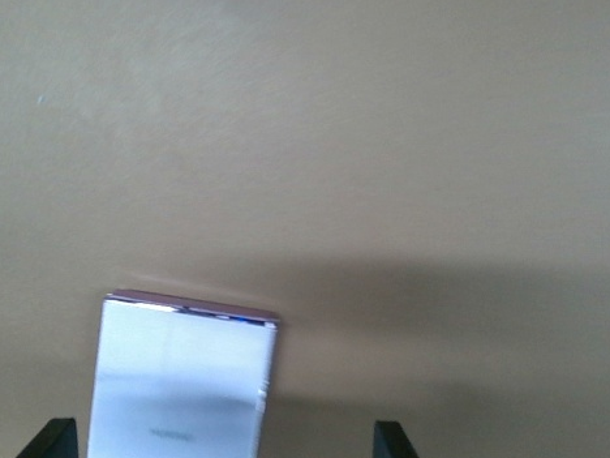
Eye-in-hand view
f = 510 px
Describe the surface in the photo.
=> a plain beige or tan surface
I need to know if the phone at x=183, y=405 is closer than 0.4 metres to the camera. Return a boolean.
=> True
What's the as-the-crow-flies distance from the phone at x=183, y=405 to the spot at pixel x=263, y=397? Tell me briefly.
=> About 0.035 metres, straight-line.
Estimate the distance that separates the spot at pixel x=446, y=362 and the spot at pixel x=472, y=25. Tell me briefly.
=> Around 0.144 metres.
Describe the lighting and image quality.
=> The light is dim and uneven with soft shadows, and the image is somewhat blurry and grainy.
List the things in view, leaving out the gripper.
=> a shiny, silvery phone-like object
